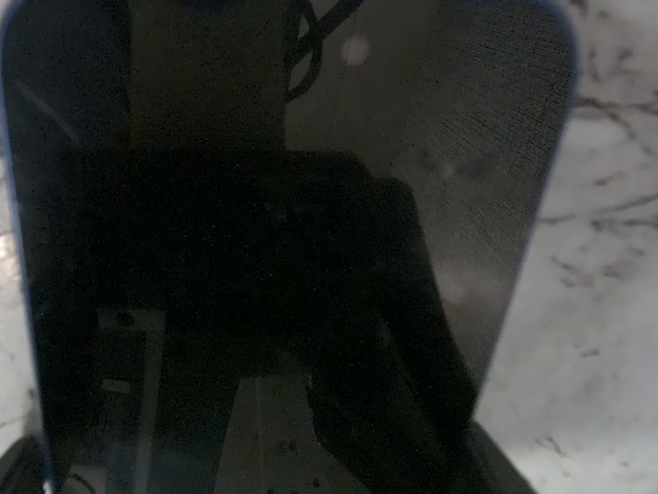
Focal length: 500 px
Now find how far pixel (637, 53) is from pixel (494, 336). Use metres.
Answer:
Approx. 0.043 m
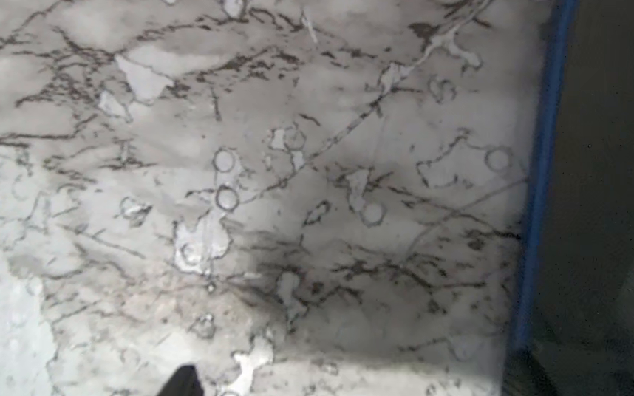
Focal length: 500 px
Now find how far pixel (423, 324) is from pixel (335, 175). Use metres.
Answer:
Approx. 0.037 m
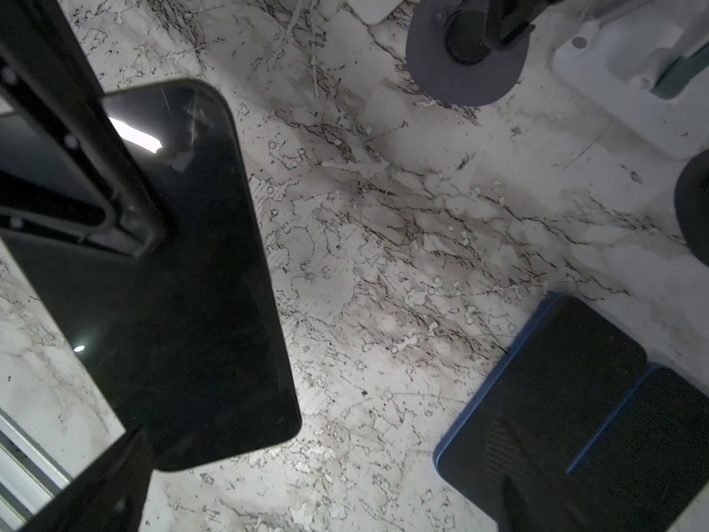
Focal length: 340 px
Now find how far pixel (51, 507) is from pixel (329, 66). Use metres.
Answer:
Approx. 0.260 m
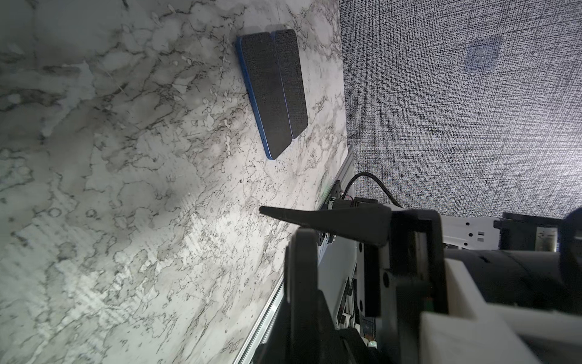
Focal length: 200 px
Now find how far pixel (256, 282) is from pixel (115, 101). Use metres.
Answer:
Approx. 0.254 m
